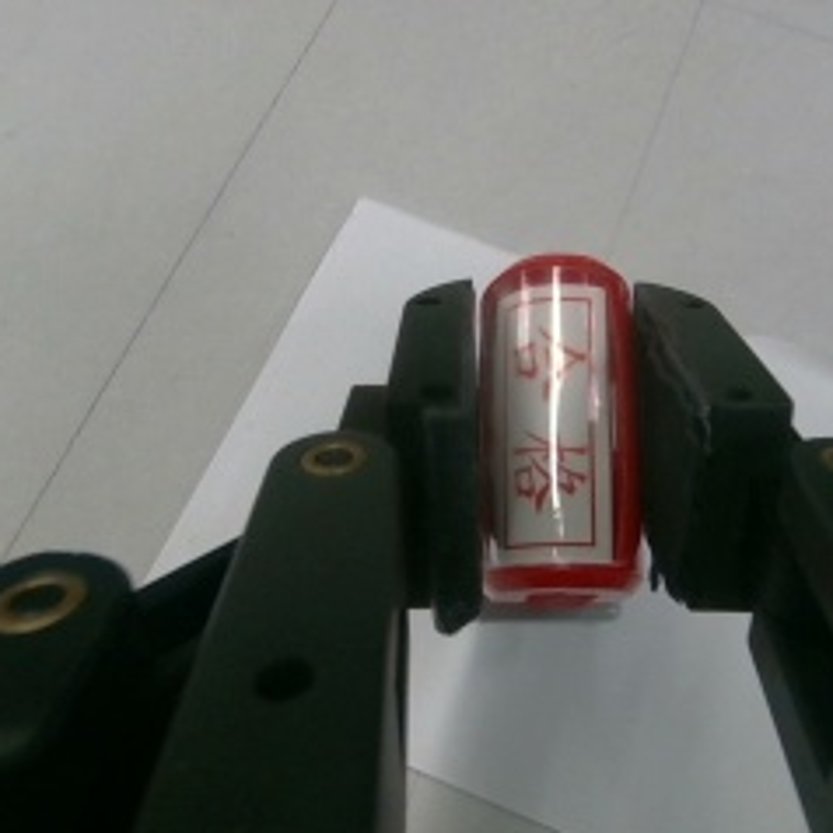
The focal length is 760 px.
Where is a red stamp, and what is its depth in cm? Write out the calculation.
Location: (558, 428)
Edges: (560, 257), (560, 607)
Size in pixels = 607 − 257 = 350 px
Physical size ≈ 4.8 cm
Distance = focal length × physical size ÷ size in pixels = 760 × 4.8 ÷ 350 = 10.4 cm
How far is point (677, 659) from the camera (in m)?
0.149
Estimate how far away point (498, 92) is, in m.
0.192
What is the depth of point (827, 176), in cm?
19.0
